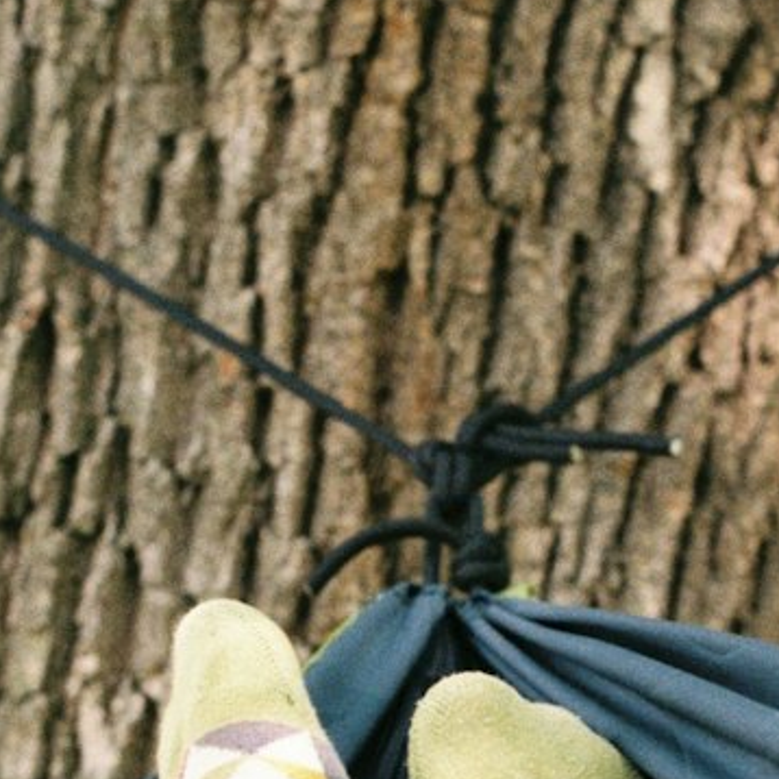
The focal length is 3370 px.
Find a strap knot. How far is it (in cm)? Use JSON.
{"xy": [468, 486], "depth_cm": 107.9}
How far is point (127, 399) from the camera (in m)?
1.14
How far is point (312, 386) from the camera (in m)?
1.12
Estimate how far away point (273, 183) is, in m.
1.12
